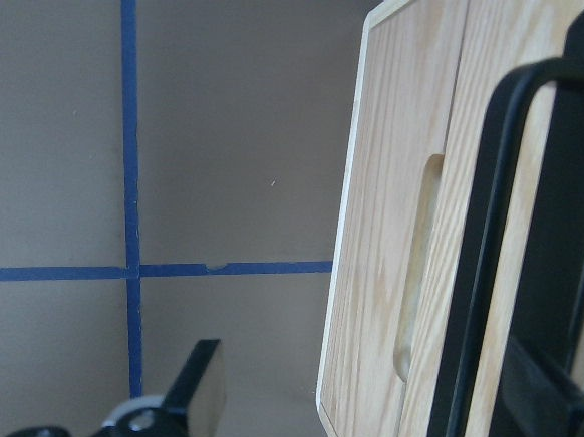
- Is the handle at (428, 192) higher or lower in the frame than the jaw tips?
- higher
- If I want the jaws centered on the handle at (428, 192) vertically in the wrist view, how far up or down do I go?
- up by 43 mm
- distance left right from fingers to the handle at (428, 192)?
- right by 39 mm
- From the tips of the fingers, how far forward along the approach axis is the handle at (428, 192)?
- 104 mm
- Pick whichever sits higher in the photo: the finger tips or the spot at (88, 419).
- the finger tips
